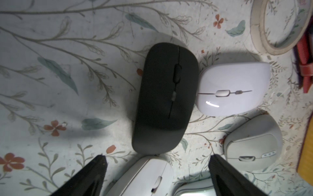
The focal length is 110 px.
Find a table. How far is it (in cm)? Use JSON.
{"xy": [59, 101], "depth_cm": 9.3}
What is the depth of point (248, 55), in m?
0.139
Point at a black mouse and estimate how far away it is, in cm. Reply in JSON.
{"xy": [167, 98], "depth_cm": 9.8}
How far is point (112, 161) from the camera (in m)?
0.125
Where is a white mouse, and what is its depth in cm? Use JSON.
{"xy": [232, 90], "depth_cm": 11.8}
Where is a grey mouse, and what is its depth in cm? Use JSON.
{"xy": [252, 142], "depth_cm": 15.0}
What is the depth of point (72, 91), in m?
0.094
